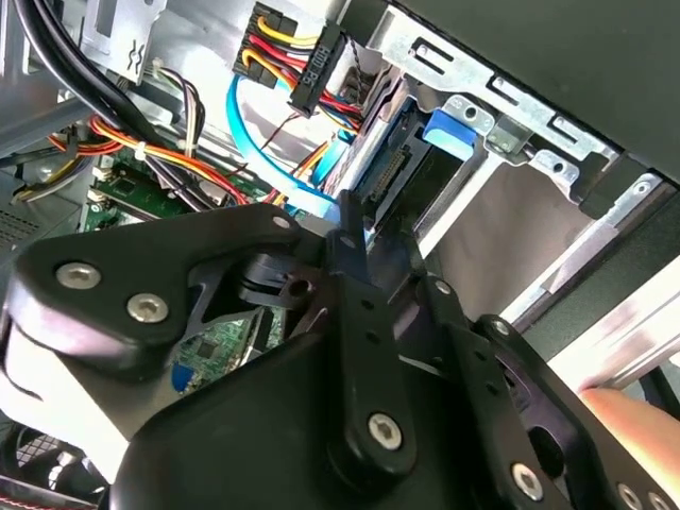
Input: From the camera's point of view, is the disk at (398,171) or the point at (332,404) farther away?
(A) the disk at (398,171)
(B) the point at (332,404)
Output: (A)
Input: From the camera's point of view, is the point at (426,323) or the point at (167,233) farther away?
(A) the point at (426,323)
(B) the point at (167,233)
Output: (A)
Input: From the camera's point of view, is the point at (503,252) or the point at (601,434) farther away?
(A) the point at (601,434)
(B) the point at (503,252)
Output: (B)
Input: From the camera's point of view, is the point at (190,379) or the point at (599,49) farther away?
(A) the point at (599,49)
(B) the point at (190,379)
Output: (B)
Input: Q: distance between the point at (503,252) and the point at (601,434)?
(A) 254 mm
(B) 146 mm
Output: (B)
